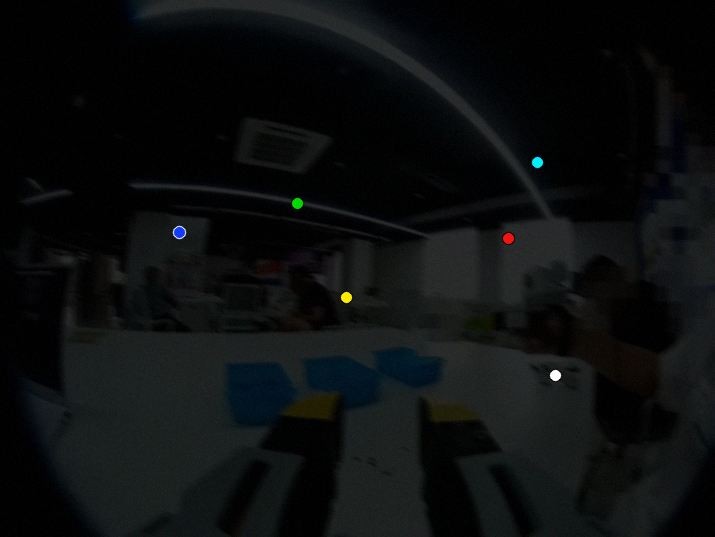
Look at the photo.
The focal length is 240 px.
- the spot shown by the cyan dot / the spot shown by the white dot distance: 3.22 m
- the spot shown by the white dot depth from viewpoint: 0.45 m
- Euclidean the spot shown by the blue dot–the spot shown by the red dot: 6.26 m
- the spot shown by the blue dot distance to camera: 2.82 m
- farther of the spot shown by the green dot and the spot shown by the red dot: The spot shown by the red dot
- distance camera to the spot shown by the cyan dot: 2.30 m
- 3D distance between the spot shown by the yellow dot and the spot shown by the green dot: 2.18 m
